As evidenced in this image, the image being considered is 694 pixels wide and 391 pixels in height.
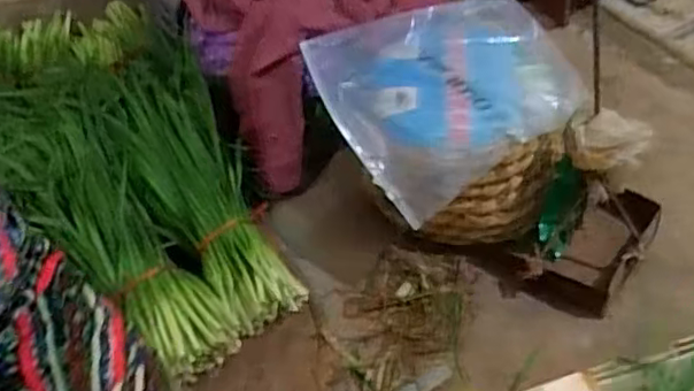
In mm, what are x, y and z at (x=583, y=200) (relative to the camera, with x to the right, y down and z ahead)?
(363, 8, 1075)

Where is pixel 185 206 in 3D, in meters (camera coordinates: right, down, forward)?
(-0.235, 0.016, 1.102)

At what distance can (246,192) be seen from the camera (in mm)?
1217

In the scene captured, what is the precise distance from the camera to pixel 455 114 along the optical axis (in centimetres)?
105.4

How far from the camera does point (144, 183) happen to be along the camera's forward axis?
1.13 meters

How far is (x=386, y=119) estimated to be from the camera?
1.04 m

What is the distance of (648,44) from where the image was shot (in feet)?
5.44

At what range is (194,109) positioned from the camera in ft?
3.86

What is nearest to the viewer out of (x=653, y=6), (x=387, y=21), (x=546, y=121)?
(x=546, y=121)

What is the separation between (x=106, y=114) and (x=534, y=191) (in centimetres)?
68.8

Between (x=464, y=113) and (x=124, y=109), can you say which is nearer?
(x=464, y=113)

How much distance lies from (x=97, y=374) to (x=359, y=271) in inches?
32.35

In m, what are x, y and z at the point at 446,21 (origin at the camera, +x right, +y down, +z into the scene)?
(0.165, -0.286, 1.173)

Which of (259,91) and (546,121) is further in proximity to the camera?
(259,91)

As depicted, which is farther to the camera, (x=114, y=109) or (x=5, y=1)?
(x=5, y=1)

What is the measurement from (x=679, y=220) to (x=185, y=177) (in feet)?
2.81

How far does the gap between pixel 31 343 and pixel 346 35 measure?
0.84m

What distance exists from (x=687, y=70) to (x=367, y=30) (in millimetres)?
878

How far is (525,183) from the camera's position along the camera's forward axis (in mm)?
1102

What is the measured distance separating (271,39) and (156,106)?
0.22m

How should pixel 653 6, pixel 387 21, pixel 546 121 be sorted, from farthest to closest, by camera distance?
pixel 653 6 > pixel 387 21 > pixel 546 121

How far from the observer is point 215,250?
1.05m

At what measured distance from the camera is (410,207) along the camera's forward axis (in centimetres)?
101.8
